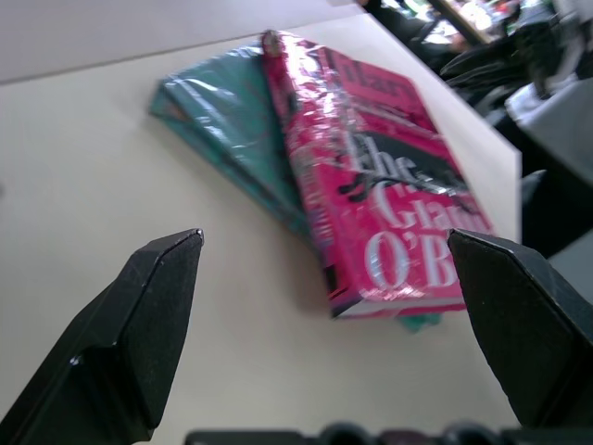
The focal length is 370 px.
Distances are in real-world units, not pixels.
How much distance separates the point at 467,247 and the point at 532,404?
3.7cm

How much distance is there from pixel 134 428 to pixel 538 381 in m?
0.074

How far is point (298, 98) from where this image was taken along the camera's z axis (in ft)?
0.845

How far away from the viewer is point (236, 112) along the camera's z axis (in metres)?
0.255

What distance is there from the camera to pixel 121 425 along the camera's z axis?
0.064 metres

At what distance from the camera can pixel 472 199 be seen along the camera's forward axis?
0.307 m

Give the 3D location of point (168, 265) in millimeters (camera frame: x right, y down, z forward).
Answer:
(-27, 9, 77)

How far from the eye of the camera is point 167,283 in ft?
0.249

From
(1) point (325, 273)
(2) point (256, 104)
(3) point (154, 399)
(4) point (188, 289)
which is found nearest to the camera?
(3) point (154, 399)

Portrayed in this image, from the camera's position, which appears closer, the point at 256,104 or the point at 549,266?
the point at 549,266

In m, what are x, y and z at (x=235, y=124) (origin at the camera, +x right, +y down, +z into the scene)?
(-0.041, -0.067, 0.247)

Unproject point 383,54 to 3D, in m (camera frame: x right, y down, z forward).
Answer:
(0.144, -0.283, 0.603)

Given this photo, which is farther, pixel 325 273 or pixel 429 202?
pixel 429 202

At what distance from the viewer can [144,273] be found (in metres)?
0.070

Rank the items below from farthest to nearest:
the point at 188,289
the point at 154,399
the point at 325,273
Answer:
the point at 325,273 > the point at 188,289 > the point at 154,399

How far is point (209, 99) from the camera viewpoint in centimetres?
24.8

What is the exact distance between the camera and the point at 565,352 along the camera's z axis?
0.197ft

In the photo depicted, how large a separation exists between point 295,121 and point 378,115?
0.283ft

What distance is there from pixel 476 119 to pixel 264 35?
0.622 m

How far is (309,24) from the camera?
49.8 cm

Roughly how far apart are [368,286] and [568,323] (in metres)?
0.140

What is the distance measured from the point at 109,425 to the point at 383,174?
228 mm

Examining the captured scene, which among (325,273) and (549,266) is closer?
(549,266)
